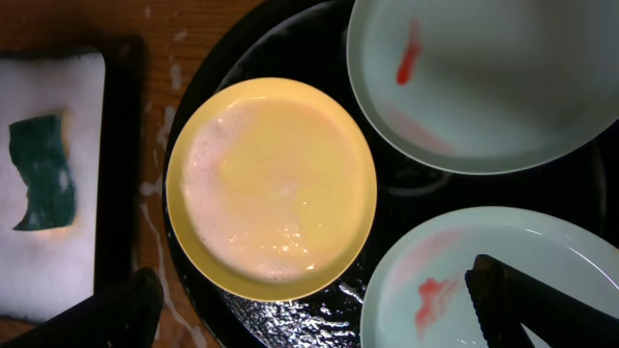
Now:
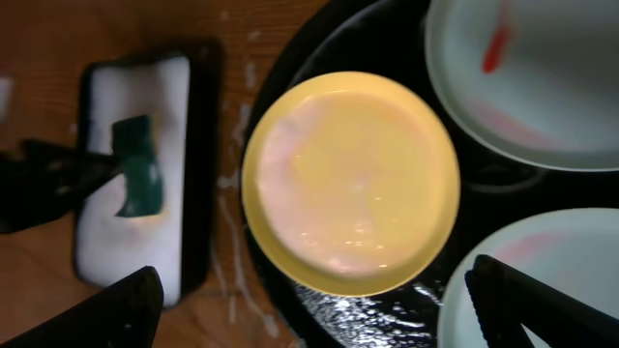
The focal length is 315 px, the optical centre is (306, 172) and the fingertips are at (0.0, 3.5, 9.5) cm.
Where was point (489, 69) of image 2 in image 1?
[403, 81]
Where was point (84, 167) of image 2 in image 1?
out of view
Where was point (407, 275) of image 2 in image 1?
[332, 276]
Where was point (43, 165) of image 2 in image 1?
out of view
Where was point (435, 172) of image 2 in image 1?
[357, 177]
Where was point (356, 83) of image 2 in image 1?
[282, 90]
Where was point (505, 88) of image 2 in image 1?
[417, 99]
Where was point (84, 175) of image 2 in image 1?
out of view
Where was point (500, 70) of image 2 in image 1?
[412, 82]
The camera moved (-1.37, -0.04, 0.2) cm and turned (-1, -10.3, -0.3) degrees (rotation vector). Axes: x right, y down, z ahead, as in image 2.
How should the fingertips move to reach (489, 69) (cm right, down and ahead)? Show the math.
Match in image 1: (403, 81)
Lens distortion: small, but the point shifts too little to triangulate reliably
Depth ≈ 21.9 cm
Right of the camera ≈ 12.9 cm
Down from the camera ≈ -7.3 cm
Offset = (right, down, depth) - fingertips = (12.9, -7.3, 21.9) - (0.0, 3.5, 9.5) = (12.9, -10.8, 12.4) cm
Between the fingers? no
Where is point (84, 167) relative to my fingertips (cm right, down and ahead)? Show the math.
Match in image 1: out of view, so can't triangulate
Depth ≈ 26.7 cm
Right of the camera ≈ -19.1 cm
Down from the camera ≈ -0.4 cm
Offset = (right, down, depth) - fingertips = (-19.1, -0.4, 26.7) - (0.0, 3.5, 9.5) = (-19.1, -3.9, 17.2) cm
Between the fingers? no
